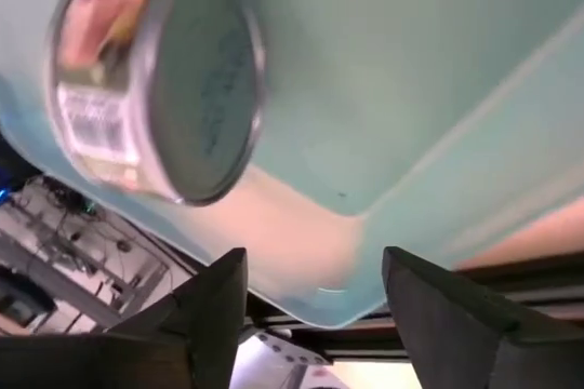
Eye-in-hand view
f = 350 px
Alignment to the salmon can at (156, 97), two components please: lateral and vertical. Give it in cm. Digits only. Use signs: + is right and down. [-4.6, -4.8]
What distance separates the salmon can at (156, 97) from the camera in cm? Digits only. 9.8
